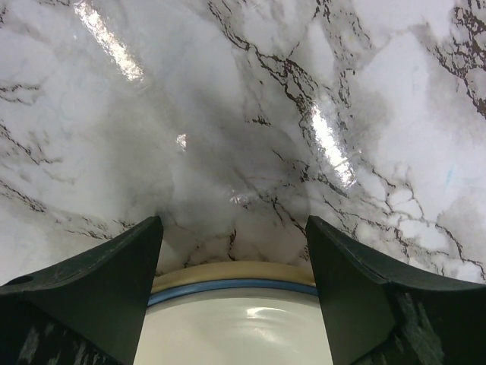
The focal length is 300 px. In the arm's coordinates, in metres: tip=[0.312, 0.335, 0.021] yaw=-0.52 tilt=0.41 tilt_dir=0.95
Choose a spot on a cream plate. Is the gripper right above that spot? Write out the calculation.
Cream plate: pixel (228, 326)
Where the gripper would land: (232, 218)
Error right in the image ≈ -0.004 m
Error up in the image ≈ -0.068 m
Image right, in the arm's axes = (cos(yaw), sin(yaw)) = (cos(-0.52), sin(-0.52)) = (0.868, -0.497)
Image up, in the arm's axes = (-sin(yaw), cos(yaw)) = (0.497, 0.868)
Move = error right · image right + error up · image up = -0.004 · (0.868, -0.497) + (-0.068) · (0.497, 0.868) = (-0.037, -0.057) m
Target = tip + move = (0.312, 0.335) + (-0.037, -0.057) = (0.275, 0.278) m
Distance to move = √((-0.037)² + (-0.057)²) = 0.068 m
Lined up (within 0.02 m)? 0.068 ≥ 0.02, so no
